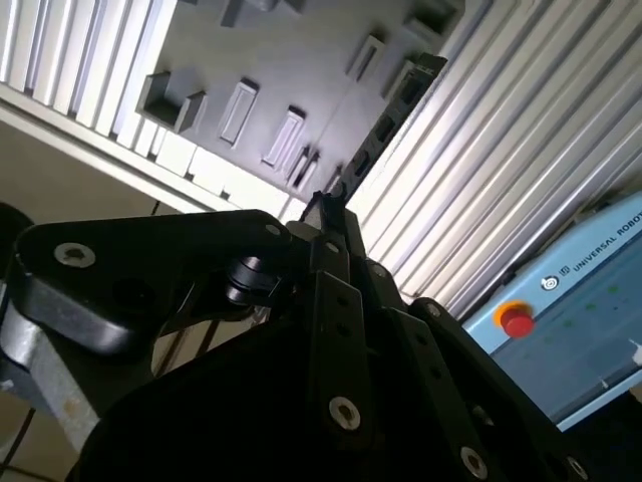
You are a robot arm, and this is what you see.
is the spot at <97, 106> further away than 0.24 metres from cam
yes
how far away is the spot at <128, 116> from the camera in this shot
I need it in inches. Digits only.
14.6
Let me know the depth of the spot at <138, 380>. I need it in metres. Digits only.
0.068
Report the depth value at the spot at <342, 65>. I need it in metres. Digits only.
0.337
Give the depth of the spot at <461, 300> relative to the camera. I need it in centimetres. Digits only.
45.2
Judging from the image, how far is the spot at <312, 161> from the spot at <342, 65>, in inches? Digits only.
3.4
